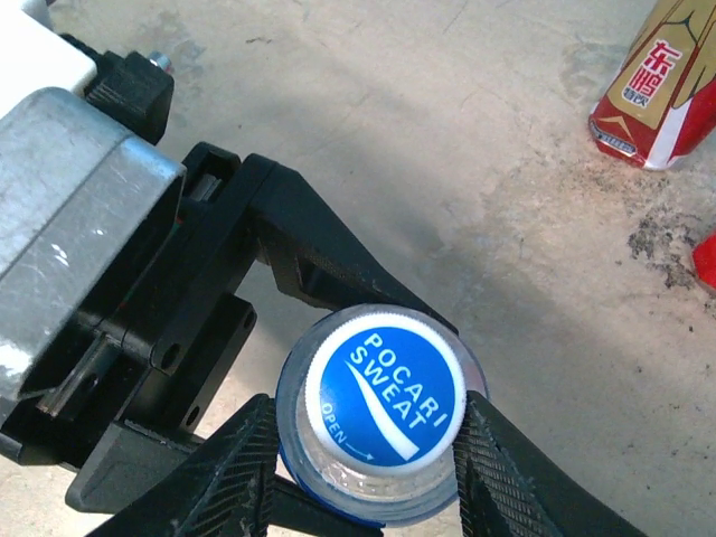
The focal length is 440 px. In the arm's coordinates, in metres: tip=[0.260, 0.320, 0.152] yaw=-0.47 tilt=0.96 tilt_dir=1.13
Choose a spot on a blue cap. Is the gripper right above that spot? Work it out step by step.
Blue cap: pixel (386, 394)
Spot straight below the gripper: (364, 415)
Offset right in the picture: about 0.004 m
Offset up in the picture: about 0.000 m
Picture right, in the arm's axes = (cos(yaw), sin(yaw)) = (cos(-0.47), sin(-0.47)) = (0.892, -0.453)
Picture up, in the arm's axes = (-sin(yaw), cos(yaw)) = (0.453, 0.892)
Move = offset right * picture right + offset up * picture up = 0.004 * (0.892, -0.453) + 0.000 * (0.453, 0.892) = (0.004, -0.002) m
Goal = tip + move = (0.260, 0.320) + (0.004, -0.002) = (0.264, 0.318) m
Distance to move = sqrt(0.004^2 + (-0.002)^2) = 0.004 m
Lined up (within 0.02 m)? 0.004 < 0.02, so yes
